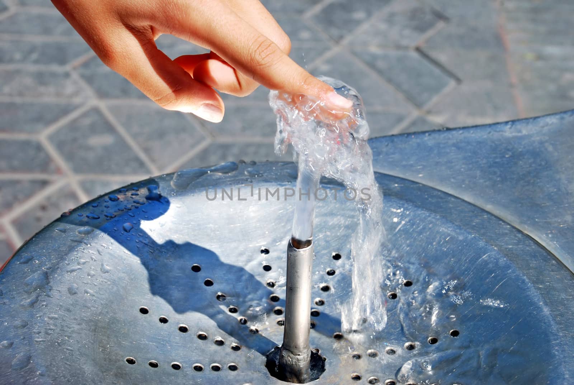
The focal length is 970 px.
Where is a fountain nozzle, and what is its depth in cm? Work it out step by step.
Position in the image: (297, 314)
Endpoints: (295, 383), (300, 241)
Apparent span = √((300 − 295)² + (383 − 241)²) = 142 px
True span ≈ 8.5 cm
Distance = focal length × true span / apparent span = 970 × 8.5 / 142 = 58.1 cm
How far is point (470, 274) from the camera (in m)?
0.615
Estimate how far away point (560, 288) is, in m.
0.592
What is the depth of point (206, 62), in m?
0.608
